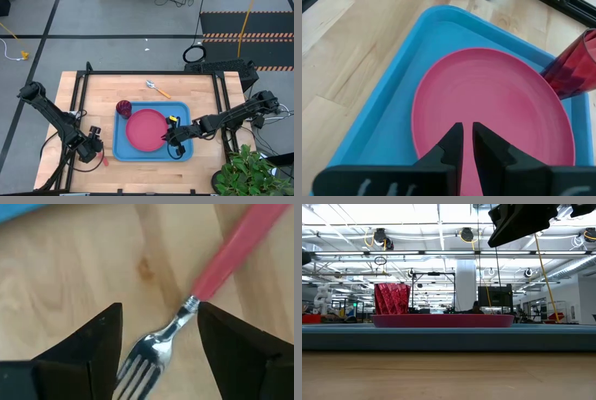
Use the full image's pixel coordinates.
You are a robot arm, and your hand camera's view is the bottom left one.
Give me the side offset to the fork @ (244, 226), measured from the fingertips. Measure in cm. 5.8 cm right
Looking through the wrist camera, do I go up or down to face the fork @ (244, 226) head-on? up
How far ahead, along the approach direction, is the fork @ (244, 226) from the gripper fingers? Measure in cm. 5.4 cm
